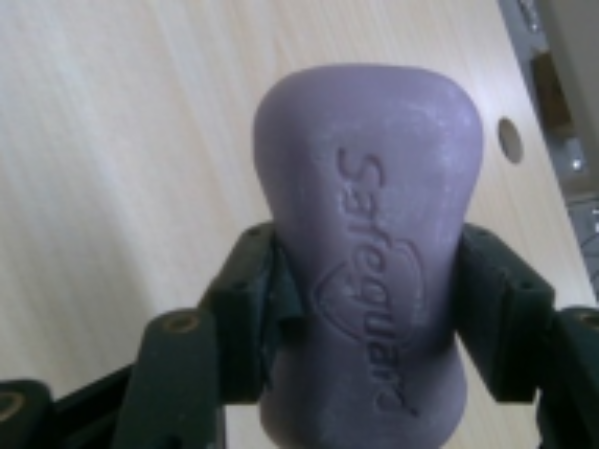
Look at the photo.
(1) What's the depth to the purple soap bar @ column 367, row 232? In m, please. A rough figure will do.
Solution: 0.07
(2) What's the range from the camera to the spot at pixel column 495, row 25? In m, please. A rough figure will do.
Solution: 0.43
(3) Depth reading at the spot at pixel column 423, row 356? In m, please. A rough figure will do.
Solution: 0.08
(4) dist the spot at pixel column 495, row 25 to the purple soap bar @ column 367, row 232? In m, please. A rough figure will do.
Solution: 0.46
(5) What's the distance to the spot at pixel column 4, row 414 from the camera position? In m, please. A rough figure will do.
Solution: 0.05
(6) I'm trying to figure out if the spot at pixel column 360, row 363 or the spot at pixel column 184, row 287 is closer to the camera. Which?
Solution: spot at pixel column 360, row 363
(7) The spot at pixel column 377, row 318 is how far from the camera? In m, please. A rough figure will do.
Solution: 0.08
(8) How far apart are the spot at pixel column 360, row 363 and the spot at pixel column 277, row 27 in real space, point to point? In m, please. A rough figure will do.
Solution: 0.23
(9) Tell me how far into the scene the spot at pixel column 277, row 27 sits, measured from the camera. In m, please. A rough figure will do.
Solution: 0.25
